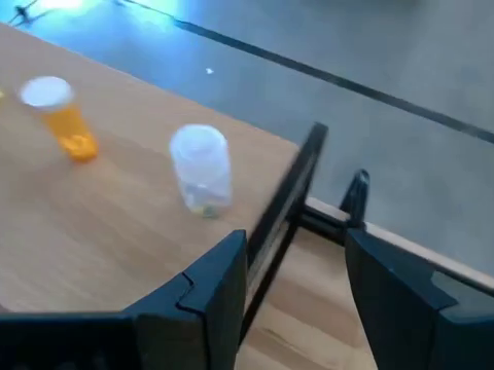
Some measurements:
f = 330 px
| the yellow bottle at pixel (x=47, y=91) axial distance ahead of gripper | 11.8 centimeters. |
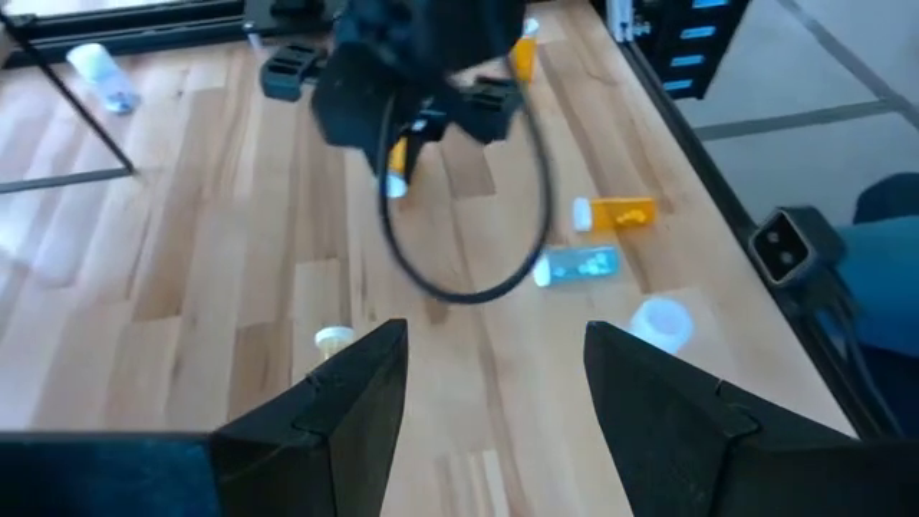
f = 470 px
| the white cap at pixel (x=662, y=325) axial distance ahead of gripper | 14.5 centimeters. |
